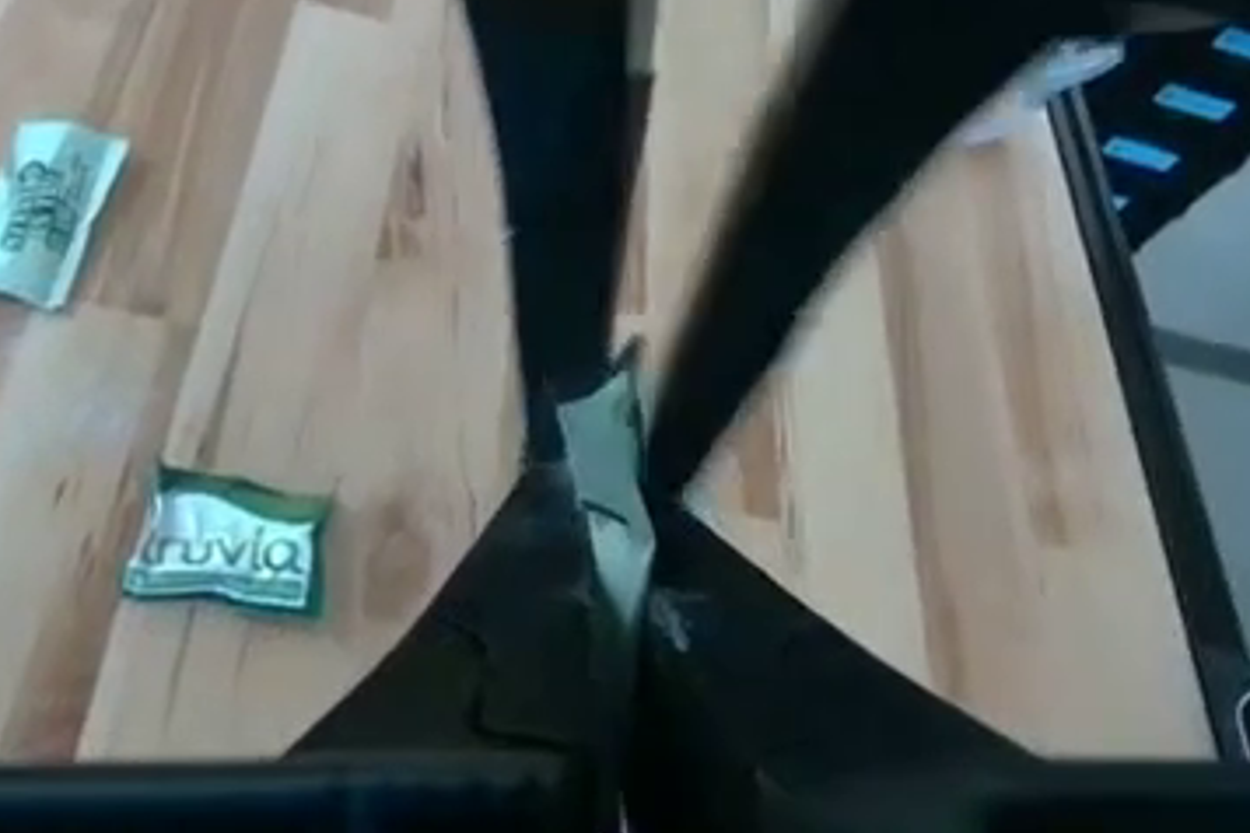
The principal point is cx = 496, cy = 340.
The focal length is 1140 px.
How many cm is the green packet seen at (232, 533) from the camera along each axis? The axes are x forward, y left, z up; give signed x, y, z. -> (28.2, 6.5, -4.8)
